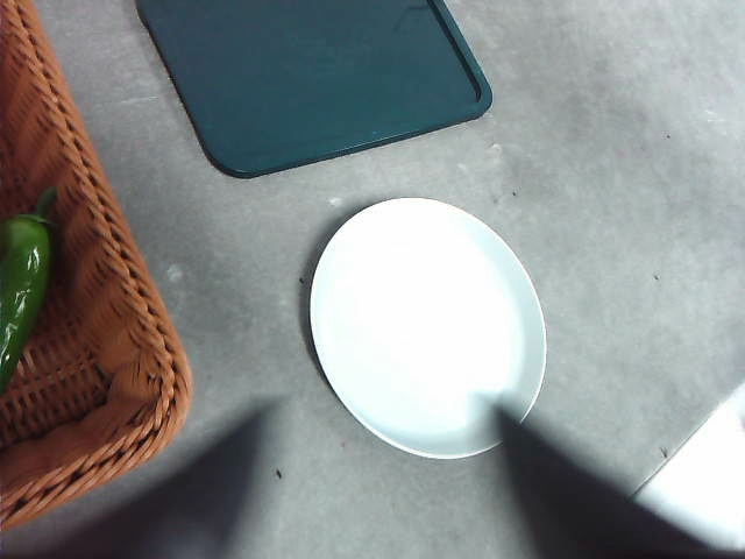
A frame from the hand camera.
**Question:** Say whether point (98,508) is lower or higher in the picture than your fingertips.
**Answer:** lower

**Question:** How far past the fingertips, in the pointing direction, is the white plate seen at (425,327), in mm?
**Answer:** roughly 243 mm

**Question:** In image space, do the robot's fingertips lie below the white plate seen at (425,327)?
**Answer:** yes

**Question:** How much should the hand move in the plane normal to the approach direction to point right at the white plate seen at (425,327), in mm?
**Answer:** 31 mm to the right / 96 mm down

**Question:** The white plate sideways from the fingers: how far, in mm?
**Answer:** 31 mm to the right

